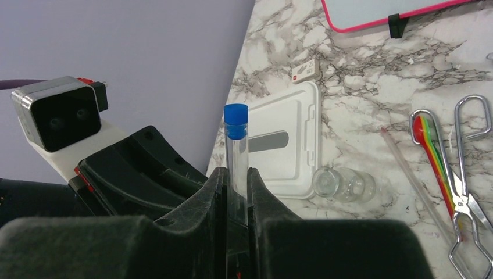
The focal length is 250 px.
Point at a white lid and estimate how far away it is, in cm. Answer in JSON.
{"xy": [285, 121], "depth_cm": 49.5}
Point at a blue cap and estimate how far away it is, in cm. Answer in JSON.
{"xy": [235, 110], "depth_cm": 12.8}
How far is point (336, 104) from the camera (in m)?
0.42
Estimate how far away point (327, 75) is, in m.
0.45
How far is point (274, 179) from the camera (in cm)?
49.1
